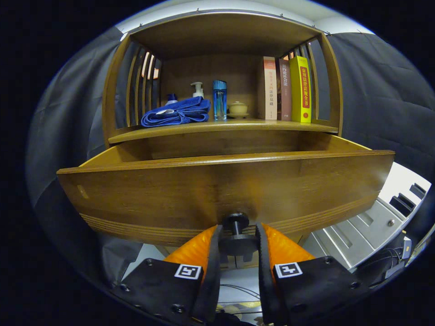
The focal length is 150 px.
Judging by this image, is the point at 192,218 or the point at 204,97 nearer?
the point at 192,218

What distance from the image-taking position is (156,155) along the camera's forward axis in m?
0.435

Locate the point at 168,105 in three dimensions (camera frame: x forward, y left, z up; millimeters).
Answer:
(400, 154, 197)

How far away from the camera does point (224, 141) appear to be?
41.8cm

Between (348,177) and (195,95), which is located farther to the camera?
(195,95)

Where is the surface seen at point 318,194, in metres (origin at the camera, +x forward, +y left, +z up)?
(0.137, -0.114, -0.041)

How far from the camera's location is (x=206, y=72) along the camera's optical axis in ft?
1.742

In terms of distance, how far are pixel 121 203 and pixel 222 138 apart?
0.331m

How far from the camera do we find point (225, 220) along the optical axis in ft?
0.453

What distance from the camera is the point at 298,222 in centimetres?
14.9

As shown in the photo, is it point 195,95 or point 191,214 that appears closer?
point 191,214

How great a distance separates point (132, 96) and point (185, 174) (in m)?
0.408

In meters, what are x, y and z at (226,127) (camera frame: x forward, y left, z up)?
(0.268, -0.016, 0.076)

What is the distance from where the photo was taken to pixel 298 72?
32.1cm

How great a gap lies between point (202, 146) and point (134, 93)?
30.6cm

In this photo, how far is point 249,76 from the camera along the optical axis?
53.4cm

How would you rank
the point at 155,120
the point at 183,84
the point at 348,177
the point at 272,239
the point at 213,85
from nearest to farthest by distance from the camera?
the point at 272,239
the point at 348,177
the point at 155,120
the point at 213,85
the point at 183,84

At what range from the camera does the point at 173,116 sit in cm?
36.9

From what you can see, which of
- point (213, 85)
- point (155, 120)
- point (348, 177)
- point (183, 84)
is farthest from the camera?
point (183, 84)

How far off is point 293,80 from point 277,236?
51.3 cm

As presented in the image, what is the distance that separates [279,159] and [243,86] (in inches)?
22.59

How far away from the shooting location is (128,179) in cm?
12.9

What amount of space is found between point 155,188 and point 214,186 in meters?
0.056
